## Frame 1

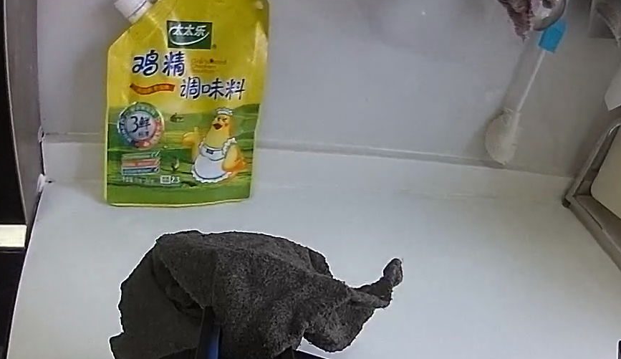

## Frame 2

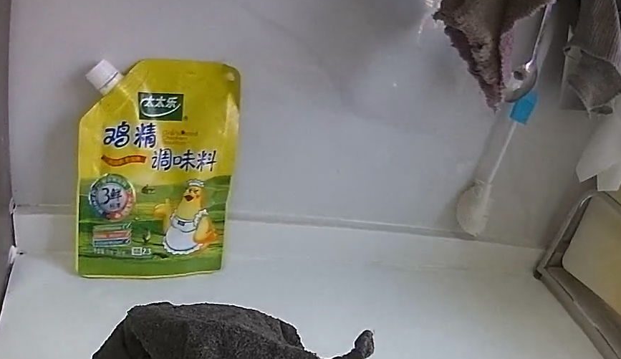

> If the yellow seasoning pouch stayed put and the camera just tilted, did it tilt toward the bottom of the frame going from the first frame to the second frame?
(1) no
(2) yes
(1) no
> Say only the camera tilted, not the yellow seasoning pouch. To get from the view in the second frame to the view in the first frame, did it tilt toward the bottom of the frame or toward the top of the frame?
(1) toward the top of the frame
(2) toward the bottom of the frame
(2) toward the bottom of the frame
